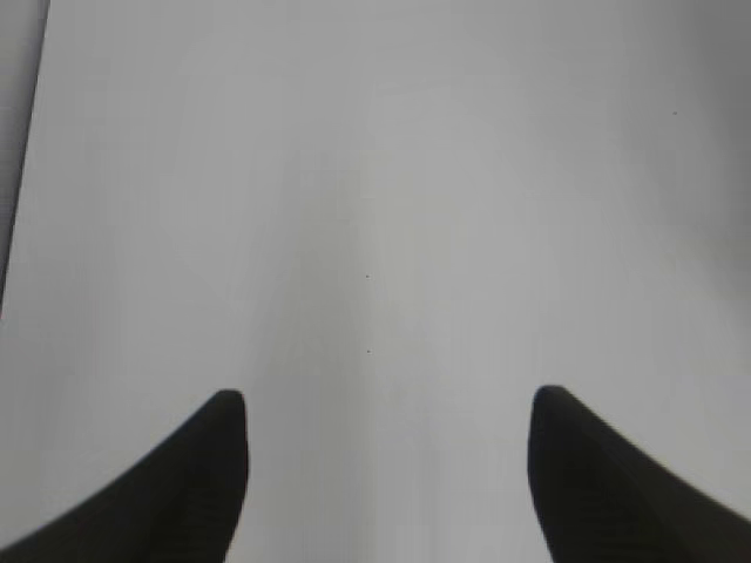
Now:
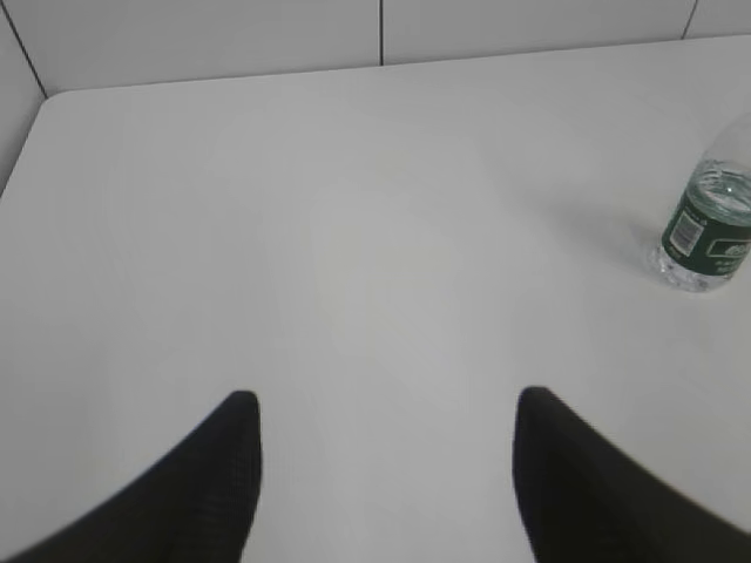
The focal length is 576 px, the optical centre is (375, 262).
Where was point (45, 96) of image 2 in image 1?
out of view
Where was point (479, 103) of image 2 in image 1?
[614, 28]
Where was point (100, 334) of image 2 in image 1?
[165, 377]
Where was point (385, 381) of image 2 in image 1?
[477, 467]
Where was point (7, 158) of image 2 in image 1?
[22, 97]
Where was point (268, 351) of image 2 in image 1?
[347, 414]
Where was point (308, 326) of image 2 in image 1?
[390, 384]
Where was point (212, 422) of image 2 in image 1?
on the gripper
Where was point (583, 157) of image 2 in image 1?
[746, 137]
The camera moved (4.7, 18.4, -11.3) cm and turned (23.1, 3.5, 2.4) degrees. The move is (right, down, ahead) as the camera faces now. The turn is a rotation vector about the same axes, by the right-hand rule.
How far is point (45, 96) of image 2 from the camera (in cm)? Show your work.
Match in image 1: out of view, so can't triangulate
Depth by eye ~ 69.4 cm
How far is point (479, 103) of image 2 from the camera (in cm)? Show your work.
Match in image 1: (614, 28)
Lens distortion: small
Without the rotation = (614, 28) rotated by (-23.1, -3.5, -2.4) degrees = (553, 266)
Disparity in y = 266 - 103 = 163 px
Pixels from centre = 266 - 262 = 4 px
Depth = (focal length * move down - pixels from centre * move ahead) / disparity = (576 * 18.4 - 4 * (-11.3)) / 163 = (10598.4 - (-45.2)) / 163 = 10643.6 / 163 = 65.3 cm
